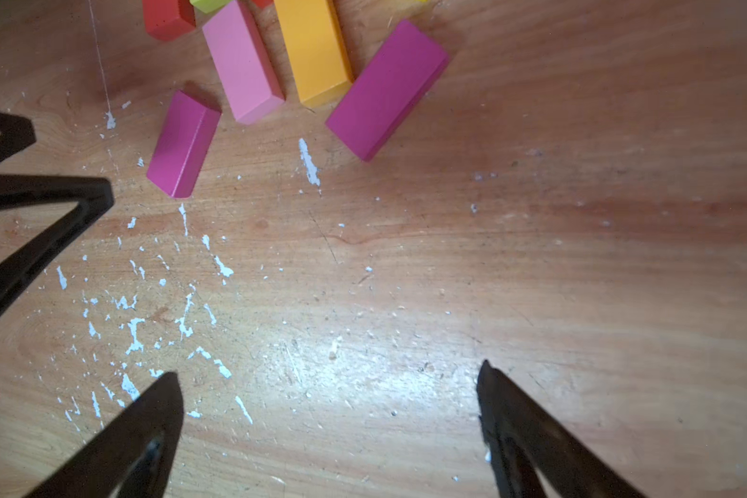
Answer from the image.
What's the minimum gripper opening that fits around the magenta block at (x=408, y=64) (cm)?
3.0
Which is further into the scene, the magenta block at (x=408, y=64) or the pink block at (x=230, y=31)?
pink block
What is the direct line distance between the magenta block at (x=408, y=64) and the pink block at (x=230, y=31) (cm)?
10.8
